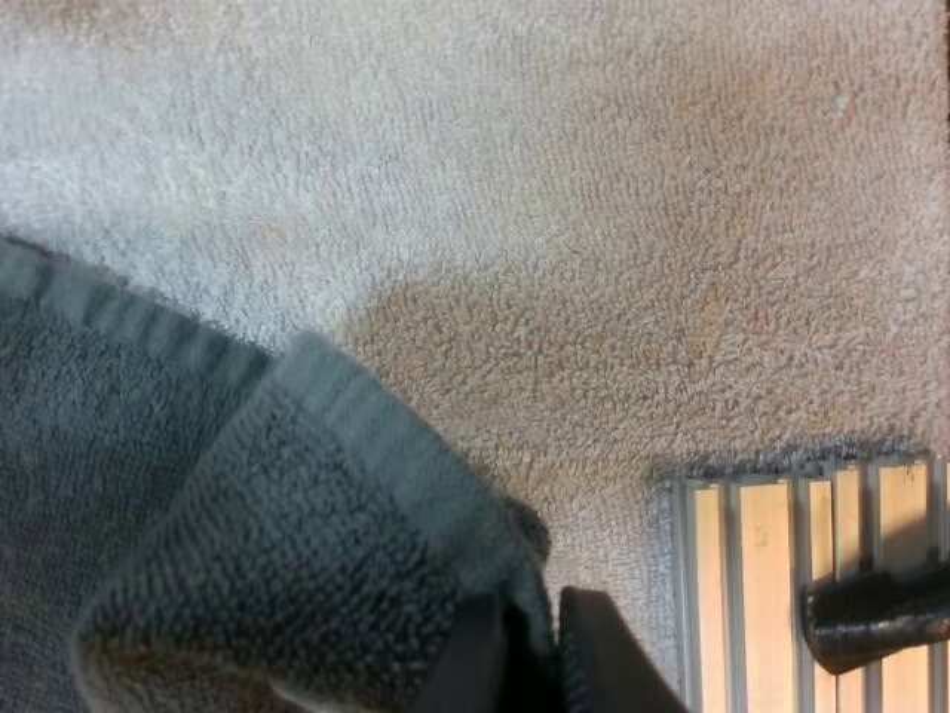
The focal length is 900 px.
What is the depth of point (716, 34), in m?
0.237
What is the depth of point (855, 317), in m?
0.244
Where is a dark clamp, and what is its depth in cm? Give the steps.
Location: (878, 612)
Edges: (872, 572), (885, 655)
Apparent size = √((885 - 872)² + (655 - 572)²) = 84 px
True size ≈ 2.1 cm
Distance from the camera = focal length × true size / apparent size = 900 × 2.1 / 84 = 22.5 cm
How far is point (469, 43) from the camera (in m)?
0.231
